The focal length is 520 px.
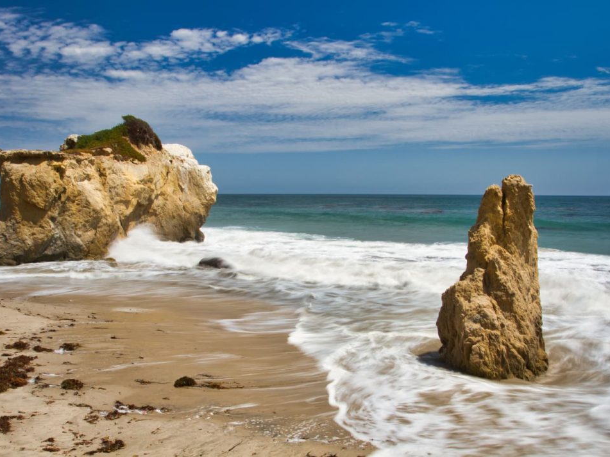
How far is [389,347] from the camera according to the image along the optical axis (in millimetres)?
6568

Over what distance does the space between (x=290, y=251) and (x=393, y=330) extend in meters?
8.74

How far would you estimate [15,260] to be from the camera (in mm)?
13480

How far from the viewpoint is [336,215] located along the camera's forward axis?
151 ft

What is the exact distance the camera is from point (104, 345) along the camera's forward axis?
6358 mm

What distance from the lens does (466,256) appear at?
6.32 m

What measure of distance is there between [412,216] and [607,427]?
131 feet

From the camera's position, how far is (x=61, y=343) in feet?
20.6

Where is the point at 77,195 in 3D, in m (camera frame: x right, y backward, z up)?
(-6.12, -14.04, 0.88)

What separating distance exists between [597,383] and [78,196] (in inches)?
503

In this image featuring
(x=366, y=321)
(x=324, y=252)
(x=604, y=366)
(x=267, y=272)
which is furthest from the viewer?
(x=324, y=252)

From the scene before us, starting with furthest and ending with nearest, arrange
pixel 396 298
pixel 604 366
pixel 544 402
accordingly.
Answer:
pixel 396 298, pixel 604 366, pixel 544 402

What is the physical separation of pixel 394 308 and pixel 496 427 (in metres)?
5.11

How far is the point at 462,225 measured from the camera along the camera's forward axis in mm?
33313

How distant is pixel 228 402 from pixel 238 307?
4792mm

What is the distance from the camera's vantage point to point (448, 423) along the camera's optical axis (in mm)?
4229

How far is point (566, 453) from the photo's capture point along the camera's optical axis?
3679mm

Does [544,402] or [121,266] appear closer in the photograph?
[544,402]

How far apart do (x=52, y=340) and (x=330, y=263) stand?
822 cm

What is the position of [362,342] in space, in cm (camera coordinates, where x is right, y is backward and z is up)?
(74, -684, -149)

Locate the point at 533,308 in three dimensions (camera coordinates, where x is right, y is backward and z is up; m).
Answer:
(2.58, -5.93, -0.90)

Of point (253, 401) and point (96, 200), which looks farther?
point (96, 200)

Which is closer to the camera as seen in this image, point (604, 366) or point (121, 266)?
point (604, 366)
